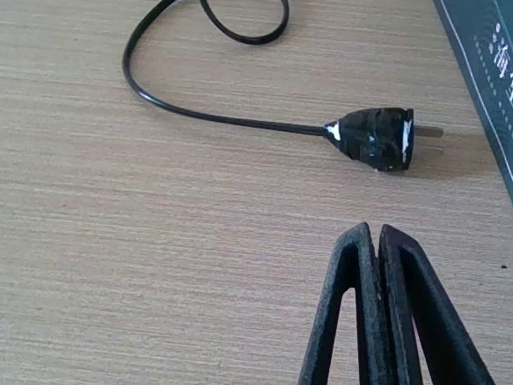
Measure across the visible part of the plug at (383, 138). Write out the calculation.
Physical size ≈ 2.9 cm
Edge pixels: (382, 108), (385, 170)
Apparent size = √((385 − 382)² + (170 − 108)²) = 62 px
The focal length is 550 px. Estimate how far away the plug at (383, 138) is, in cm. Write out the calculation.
Distance from the camera = focal length × physical size / apparent size = 550 × 2.9 / 62 = 25.7 cm
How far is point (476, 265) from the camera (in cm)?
25.0
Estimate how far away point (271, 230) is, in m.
0.257
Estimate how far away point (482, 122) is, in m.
0.279
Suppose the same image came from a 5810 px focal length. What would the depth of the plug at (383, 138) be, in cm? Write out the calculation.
Distance from the camera = focal length × physical size / apparent size = 5810 × 2.9 / 62 = 271.8 cm
